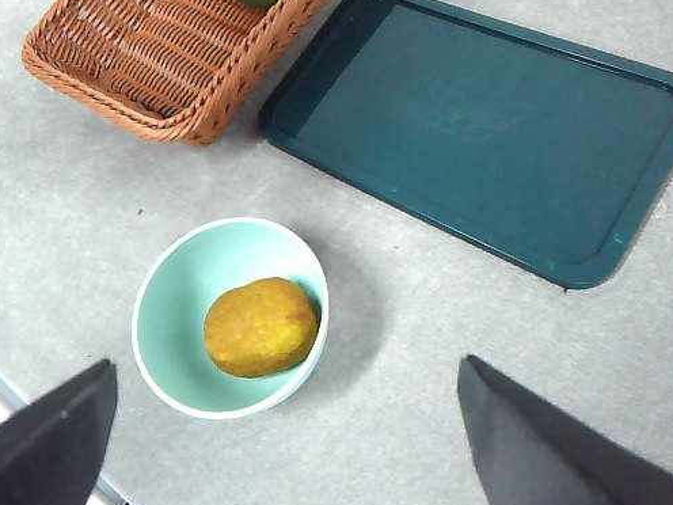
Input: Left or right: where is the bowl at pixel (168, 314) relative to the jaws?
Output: The answer is left.
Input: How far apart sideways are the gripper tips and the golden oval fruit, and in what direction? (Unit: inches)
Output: Just about 0.6 inches to the left.
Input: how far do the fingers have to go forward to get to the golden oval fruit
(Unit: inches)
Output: Looks like 8.1 inches.
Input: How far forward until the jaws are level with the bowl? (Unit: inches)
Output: Looks like 9.2 inches.
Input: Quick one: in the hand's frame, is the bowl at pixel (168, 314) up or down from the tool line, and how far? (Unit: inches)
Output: Shift 4.6 inches down.
